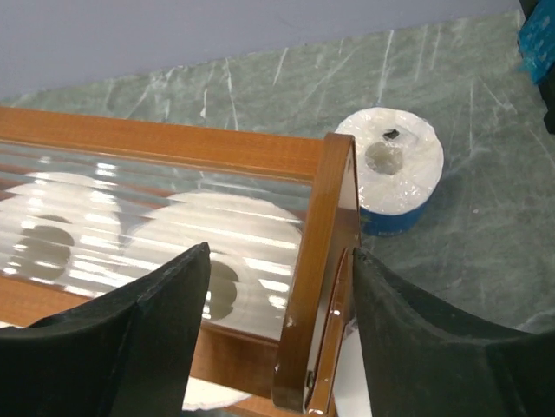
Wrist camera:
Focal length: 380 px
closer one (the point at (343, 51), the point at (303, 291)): point at (303, 291)
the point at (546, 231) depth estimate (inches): 15
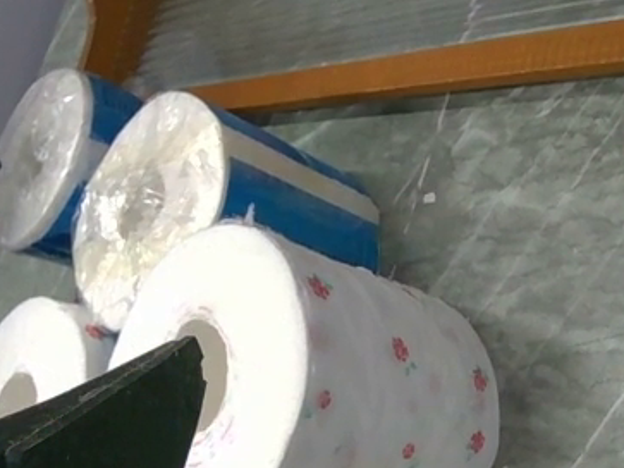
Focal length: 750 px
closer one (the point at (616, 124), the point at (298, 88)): point at (616, 124)
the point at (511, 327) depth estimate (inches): 12
